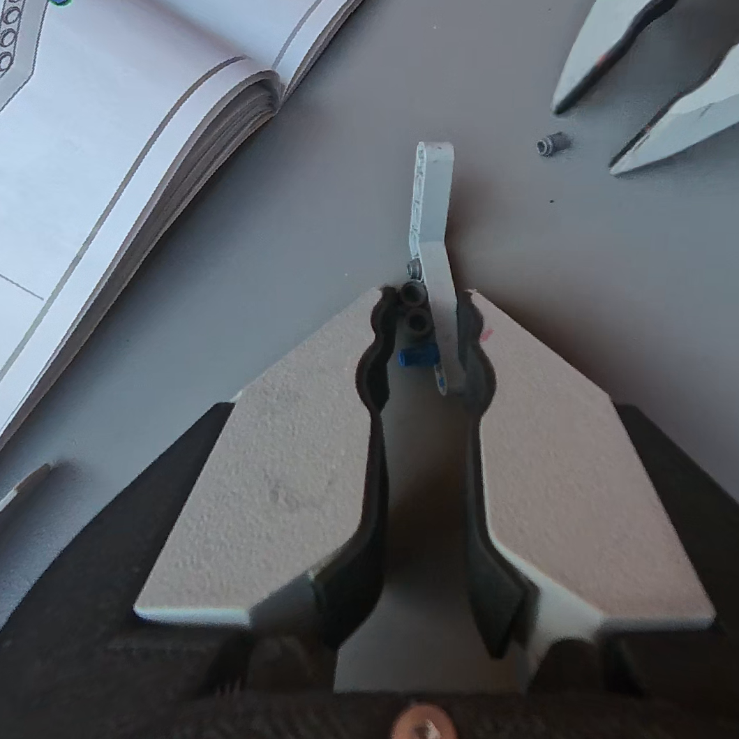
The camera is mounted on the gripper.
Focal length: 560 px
<question>Which object lies further away from the lens, the point at (69, 211) or the point at (429, 70)? Answer in a sentence.</question>
<answer>The point at (429, 70) is the farther one.</answer>
<question>checking depth order, the point at (222, 208) or the point at (678, 82) nearer the camera? Tell me briefly.</question>
<answer>Closer: the point at (222, 208)</answer>
<question>Determine whether the small blue pin seen at (416, 357) is located at a distance greater than 83 mm from the camera.</question>
<answer>Yes.</answer>
<question>Need depth of the point at (424, 286) from the camera. Tell me briefly.</question>
<answer>Approximately 149 mm.</answer>
<question>How far from the camera would you say the point at (324, 202) is? Answer in a sentence.</question>
<answer>That's 158 mm.</answer>
<question>Between the small blue pin seen at (416, 357) and the point at (324, 202), what's the distance? Tell me briefly.</question>
<answer>Looks like 52 mm.</answer>
